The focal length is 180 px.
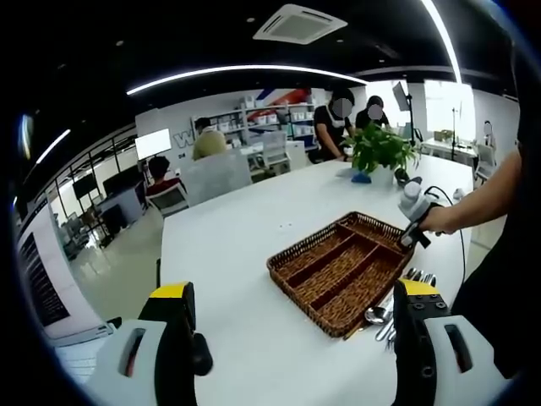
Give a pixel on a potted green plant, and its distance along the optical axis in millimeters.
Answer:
[380,148], 722 millimeters

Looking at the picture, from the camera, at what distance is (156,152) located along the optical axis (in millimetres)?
2147

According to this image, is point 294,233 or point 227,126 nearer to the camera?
point 294,233

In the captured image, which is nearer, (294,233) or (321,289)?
(321,289)

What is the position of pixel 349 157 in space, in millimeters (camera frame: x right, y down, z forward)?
(545, -443, 1456)

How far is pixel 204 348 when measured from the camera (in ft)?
0.81

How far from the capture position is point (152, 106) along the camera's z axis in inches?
123.41

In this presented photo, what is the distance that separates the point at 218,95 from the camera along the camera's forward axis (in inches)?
156.12

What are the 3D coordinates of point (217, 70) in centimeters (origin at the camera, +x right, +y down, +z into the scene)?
(-162.3, -319.7, 298.9)

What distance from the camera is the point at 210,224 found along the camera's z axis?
747 millimetres

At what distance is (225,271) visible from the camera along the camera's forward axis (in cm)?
47.1

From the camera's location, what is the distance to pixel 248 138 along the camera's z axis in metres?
4.62

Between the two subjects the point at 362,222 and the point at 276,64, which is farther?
the point at 276,64

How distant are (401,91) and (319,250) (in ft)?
7.07

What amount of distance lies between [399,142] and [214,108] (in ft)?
16.05

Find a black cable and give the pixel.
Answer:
[447, 197]

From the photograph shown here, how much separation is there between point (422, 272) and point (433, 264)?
0.06 meters

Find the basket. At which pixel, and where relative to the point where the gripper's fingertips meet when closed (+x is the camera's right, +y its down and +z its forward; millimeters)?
(338, 266), offset (135, 101, 307)

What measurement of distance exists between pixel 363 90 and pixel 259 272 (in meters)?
6.42

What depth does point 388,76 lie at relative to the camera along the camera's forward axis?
3677mm
